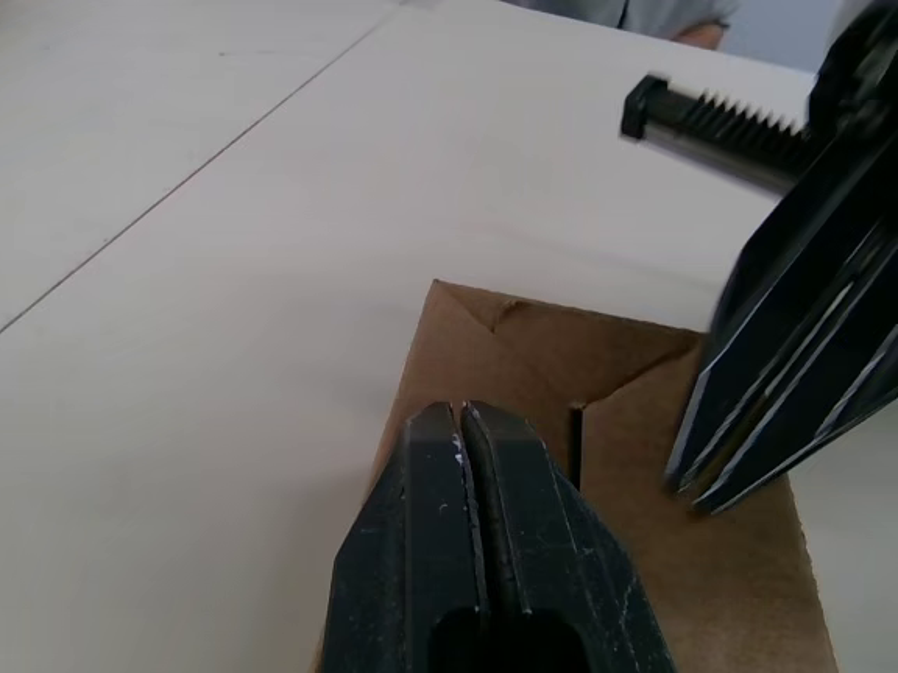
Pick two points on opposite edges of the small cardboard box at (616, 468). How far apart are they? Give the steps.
Actual size ~ 8.4 cm
Opposite edges: (422, 313), (828, 637)
Size in the image = sqrt((828 - 422)**2 + (637 - 313)**2) = 519 px
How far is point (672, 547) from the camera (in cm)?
9.0
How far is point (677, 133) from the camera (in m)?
0.141
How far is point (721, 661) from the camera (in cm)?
8.2
